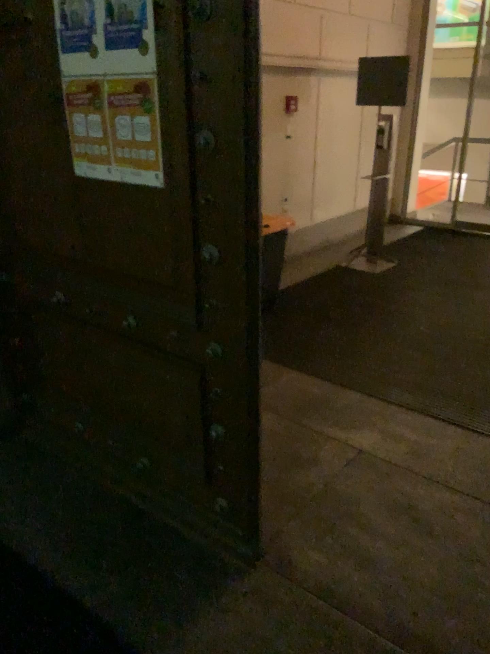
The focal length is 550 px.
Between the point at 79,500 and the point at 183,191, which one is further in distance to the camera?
the point at 79,500

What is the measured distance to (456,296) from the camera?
4.41 metres

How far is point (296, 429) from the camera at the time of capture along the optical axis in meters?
2.63

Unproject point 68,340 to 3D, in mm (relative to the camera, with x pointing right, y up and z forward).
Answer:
(-717, -82, 2242)

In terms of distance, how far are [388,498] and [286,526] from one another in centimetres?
44

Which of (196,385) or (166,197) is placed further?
(196,385)

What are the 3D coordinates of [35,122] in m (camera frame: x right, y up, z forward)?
(-0.72, 0.68, 1.90)

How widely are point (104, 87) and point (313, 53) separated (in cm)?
387

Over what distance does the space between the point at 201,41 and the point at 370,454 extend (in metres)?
1.81

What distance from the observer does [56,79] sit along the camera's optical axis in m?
1.77

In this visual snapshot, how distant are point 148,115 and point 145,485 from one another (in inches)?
53.1

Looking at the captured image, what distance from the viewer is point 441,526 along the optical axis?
204 cm

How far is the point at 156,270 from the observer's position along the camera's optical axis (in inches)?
69.0

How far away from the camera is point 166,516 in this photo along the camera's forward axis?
201 centimetres

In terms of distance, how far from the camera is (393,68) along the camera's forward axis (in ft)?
15.9

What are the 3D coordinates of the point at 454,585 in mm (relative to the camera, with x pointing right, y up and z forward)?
(689, -867, 1792)

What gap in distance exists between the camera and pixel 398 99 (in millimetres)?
4887

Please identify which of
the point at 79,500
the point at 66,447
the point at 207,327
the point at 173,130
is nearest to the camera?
the point at 173,130

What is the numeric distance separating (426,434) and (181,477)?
1.24m

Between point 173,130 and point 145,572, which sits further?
point 145,572

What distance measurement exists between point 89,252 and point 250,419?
84cm

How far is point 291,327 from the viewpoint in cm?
383

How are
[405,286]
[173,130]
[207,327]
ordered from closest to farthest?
1. [173,130]
2. [207,327]
3. [405,286]
